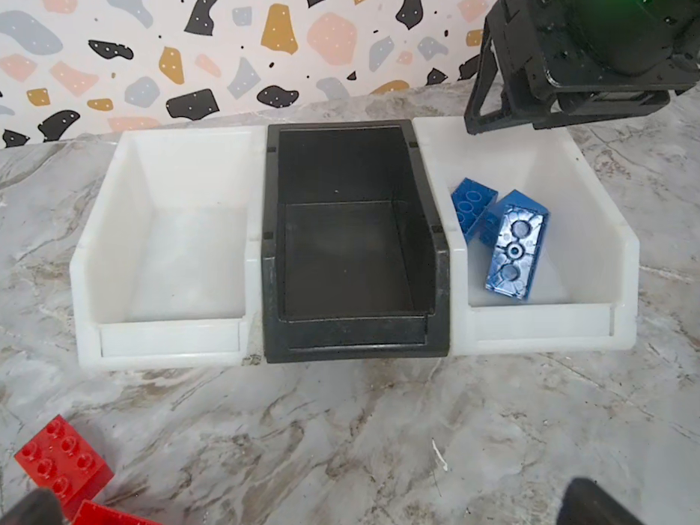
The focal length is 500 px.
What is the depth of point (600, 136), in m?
0.52
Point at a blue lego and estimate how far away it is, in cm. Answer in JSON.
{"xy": [475, 196], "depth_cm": 43.6}
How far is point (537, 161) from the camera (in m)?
0.43
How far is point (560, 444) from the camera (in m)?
0.31
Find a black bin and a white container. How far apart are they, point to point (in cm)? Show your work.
Black bin: at (355, 246), depth ~ 42.7 cm
White container: at (165, 255), depth ~ 42.8 cm
Difference in the image plane ~ 16.1 cm
Depth difference = 42.8 - 42.7 = 0.1 cm
Total distance = sqrt(difference in the image plane**2 + depth difference**2) = sqrt(16.1**2 + 0.1**2) = 16.1 cm
